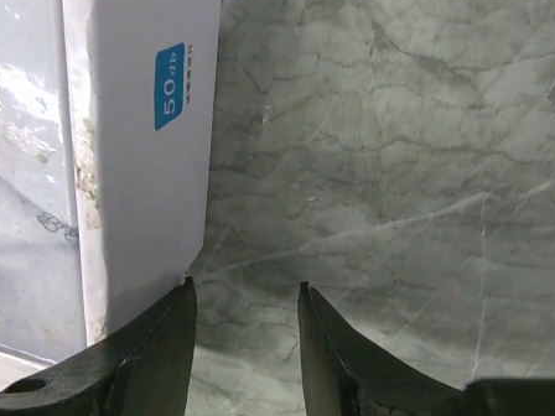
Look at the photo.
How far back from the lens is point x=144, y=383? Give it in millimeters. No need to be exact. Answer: 86 millimetres.
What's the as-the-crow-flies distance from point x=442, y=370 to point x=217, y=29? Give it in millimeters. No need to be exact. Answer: 125 millimetres.
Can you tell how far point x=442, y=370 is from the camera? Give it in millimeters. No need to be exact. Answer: 158 millimetres.
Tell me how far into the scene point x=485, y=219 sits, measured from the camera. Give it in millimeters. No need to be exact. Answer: 134 millimetres.
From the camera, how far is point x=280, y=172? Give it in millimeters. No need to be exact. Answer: 141 millimetres.
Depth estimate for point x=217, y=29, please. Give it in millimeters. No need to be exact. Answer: 125 millimetres.
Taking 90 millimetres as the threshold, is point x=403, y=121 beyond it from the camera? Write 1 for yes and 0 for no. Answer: 1
